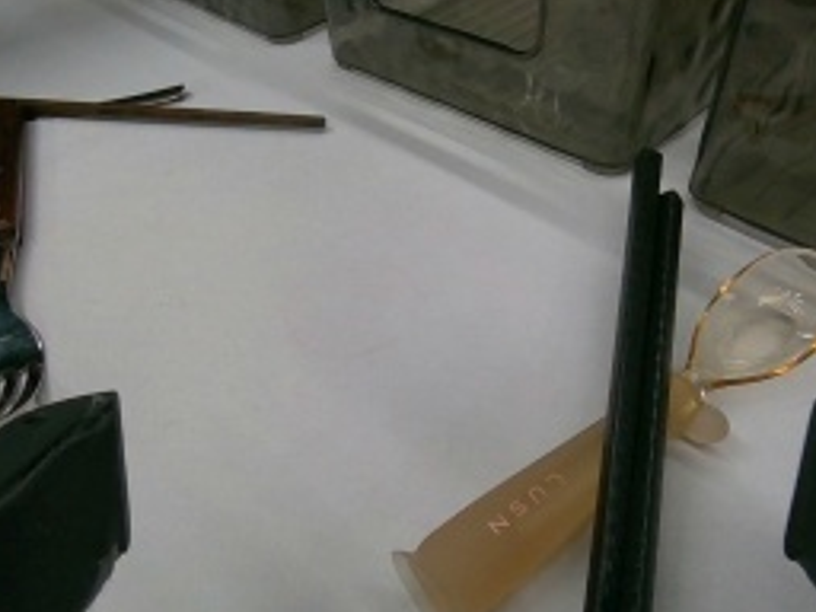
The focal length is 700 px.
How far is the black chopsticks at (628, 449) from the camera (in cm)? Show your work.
Real span ~ 1.2 cm
Opposite edges: (604, 447), (661, 453)
Span in pixels = sqrt((661 - 604)**2 + (453 - 447)**2) = 57 px
Distance = focal length * real span / span in pixels = 700 * 1.2 / 57 = 14.7 cm
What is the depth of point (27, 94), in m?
0.320
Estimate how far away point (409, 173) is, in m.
0.241
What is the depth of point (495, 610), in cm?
13.8
